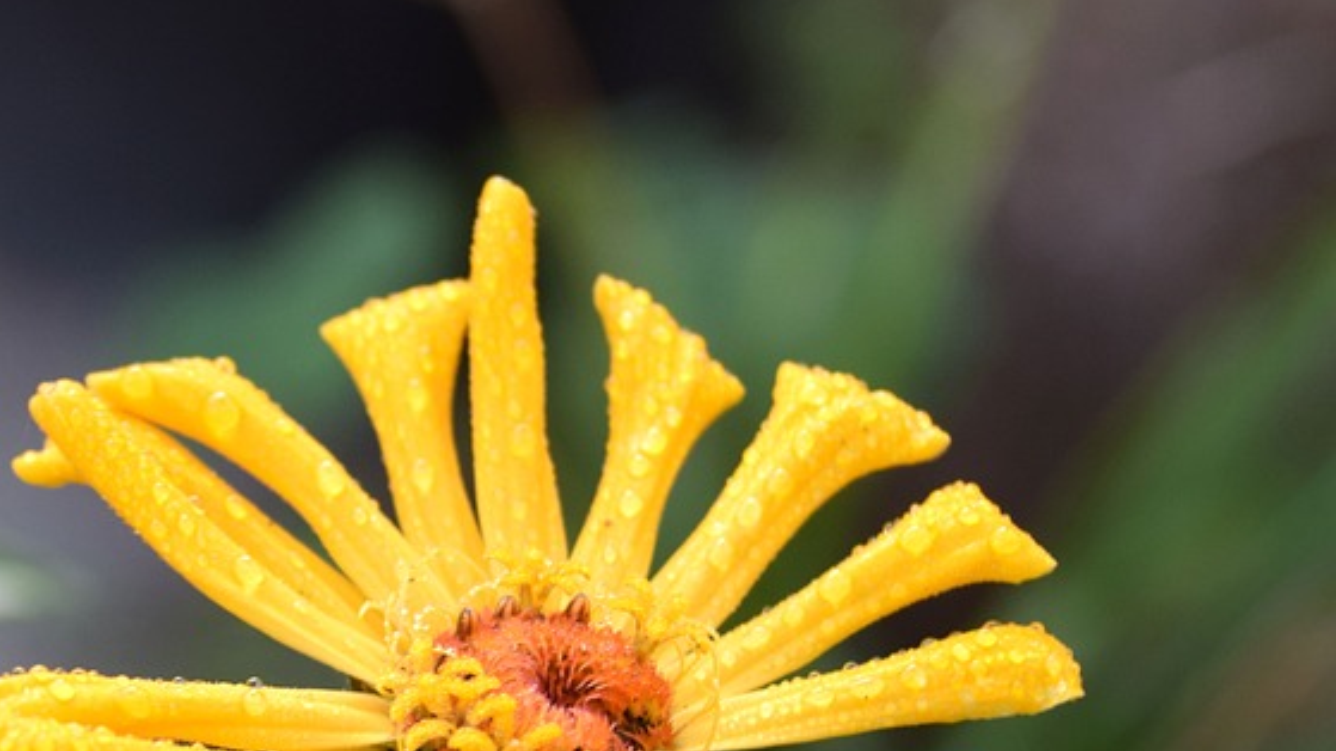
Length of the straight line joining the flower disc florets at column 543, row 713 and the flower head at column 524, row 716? Around 0.001m
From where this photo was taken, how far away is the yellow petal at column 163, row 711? Around 0.140m
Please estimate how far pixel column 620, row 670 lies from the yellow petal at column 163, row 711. Around 0.026m
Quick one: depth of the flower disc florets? Around 0.151m
